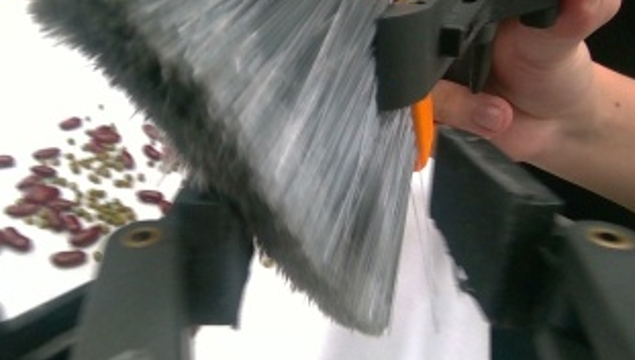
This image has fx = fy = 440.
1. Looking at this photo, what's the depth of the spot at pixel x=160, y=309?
6 cm
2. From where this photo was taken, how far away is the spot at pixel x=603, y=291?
7 cm
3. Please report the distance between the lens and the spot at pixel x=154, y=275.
7 cm
